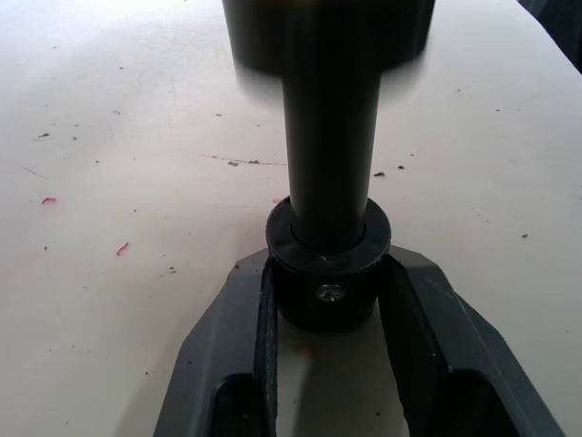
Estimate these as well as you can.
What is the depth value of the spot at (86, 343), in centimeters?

9.4 centimeters

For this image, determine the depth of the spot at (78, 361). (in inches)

3.6 inches

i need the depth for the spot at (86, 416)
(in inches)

3.2 inches

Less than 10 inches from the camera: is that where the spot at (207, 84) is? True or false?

True

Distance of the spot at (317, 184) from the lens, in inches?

2.8 inches

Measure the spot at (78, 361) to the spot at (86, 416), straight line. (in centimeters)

1.4 centimeters

